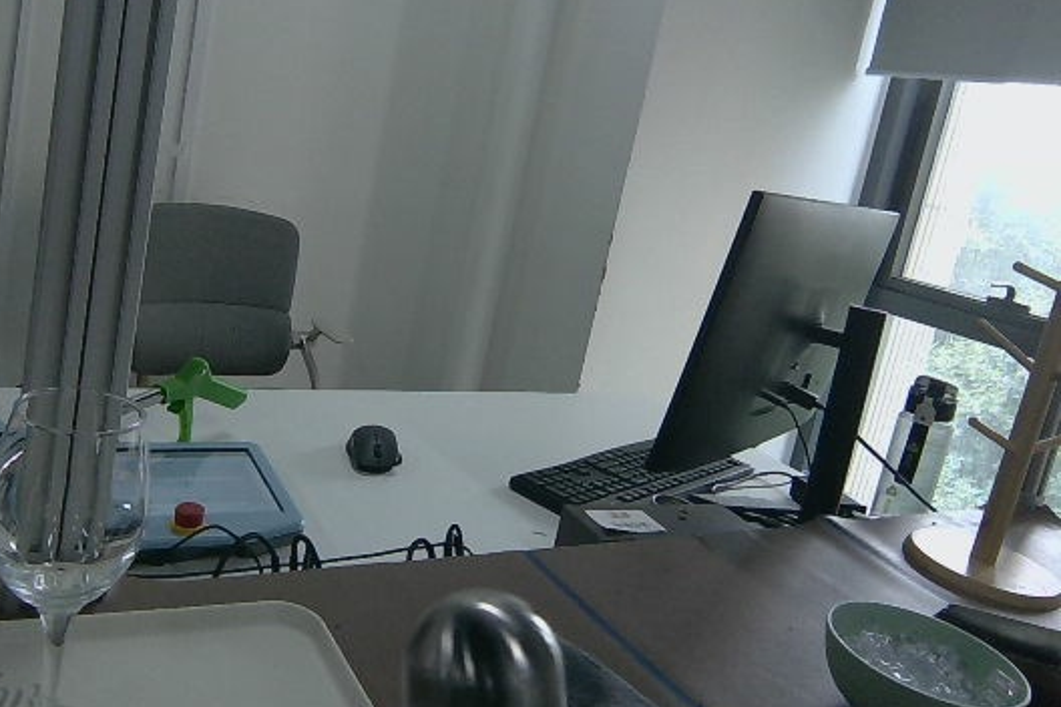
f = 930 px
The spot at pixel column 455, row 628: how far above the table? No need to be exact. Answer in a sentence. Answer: Measured up from the table, the spot at pixel column 455, row 628 is at 12 in.
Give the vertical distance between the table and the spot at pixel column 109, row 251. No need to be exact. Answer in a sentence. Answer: Relative to the table, the height of the spot at pixel column 109, row 251 is 10 in.
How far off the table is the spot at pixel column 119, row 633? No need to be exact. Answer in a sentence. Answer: Relative to the table, the height of the spot at pixel column 119, row 633 is 0 in.
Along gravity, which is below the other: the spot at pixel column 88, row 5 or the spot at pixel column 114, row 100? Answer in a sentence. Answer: The one that's lower is the spot at pixel column 114, row 100.
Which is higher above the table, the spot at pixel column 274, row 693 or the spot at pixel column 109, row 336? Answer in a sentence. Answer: Of the spot at pixel column 274, row 693 and the spot at pixel column 109, row 336, the spot at pixel column 109, row 336 is higher.
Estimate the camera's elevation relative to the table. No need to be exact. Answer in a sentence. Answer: The camera is 15 in above the table.
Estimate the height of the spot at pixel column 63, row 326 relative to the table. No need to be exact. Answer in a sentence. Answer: Measured up from the table, the spot at pixel column 63, row 326 is at 8 in.
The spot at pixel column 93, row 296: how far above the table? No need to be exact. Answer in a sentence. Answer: Relative to the table, the height of the spot at pixel column 93, row 296 is 9 in.
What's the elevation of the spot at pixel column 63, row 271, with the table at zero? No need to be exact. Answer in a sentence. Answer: The spot at pixel column 63, row 271 is 9 in above the table.
